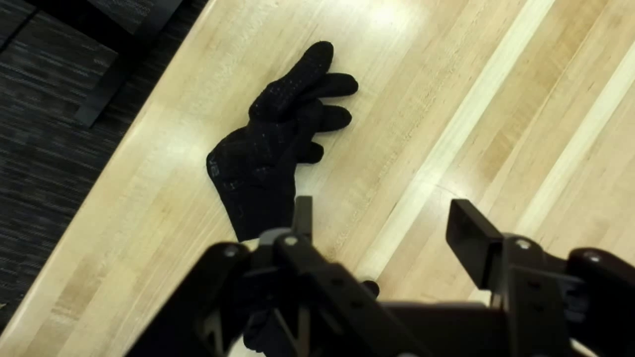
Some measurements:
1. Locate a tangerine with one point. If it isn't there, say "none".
none
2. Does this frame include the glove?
yes
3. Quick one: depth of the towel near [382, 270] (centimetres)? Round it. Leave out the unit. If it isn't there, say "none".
none
